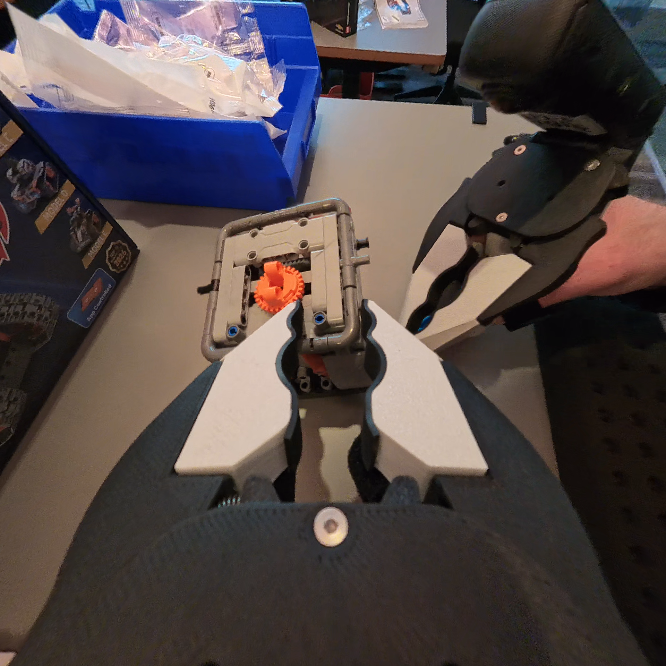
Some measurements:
From the lens, the surface at [402, 196] is about thirty-three centimetres away.
The photo places the surface at [129, 440] at a depth of twenty-two centimetres.
Judging by eye, the surface at [364, 33] is one hundred seventeen centimetres from the camera.
Measured from the camera, the surface at [62, 380] sits behind the surface at [578, 0] by sixteen centimetres.
The z-distance from the camera to the surface at [309, 329] is fourteen centimetres.
The z-distance from the camera to the surface at [338, 237] is sixteen centimetres.
